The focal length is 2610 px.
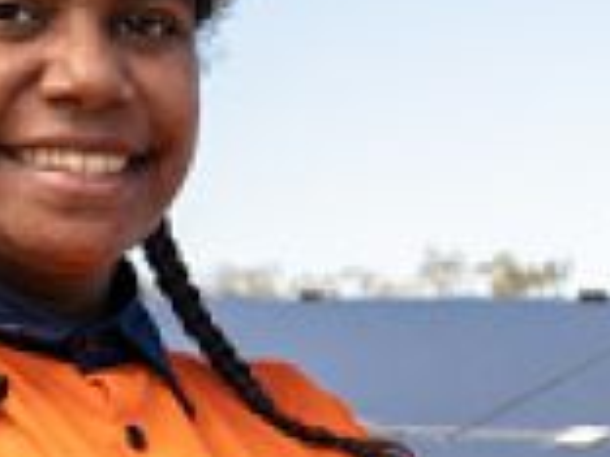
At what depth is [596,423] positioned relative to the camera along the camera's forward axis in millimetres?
5337

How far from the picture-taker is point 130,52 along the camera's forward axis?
2.47m

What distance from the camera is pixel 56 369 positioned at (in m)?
2.55

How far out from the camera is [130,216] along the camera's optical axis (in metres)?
2.52

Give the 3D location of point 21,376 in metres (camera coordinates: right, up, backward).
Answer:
(-0.27, -0.14, -2.50)

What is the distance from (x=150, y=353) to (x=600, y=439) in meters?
2.68

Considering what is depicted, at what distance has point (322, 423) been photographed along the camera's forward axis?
290cm

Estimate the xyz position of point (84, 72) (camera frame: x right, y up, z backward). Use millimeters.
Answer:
(-199, 141, -2388)

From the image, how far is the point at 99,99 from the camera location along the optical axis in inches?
95.0

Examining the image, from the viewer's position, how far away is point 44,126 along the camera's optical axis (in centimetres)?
242

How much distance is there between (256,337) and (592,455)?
1.90m

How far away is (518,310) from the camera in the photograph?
6538 mm

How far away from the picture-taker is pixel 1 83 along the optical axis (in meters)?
2.40

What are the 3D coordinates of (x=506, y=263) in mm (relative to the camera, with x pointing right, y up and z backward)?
(993, -173, -12852)
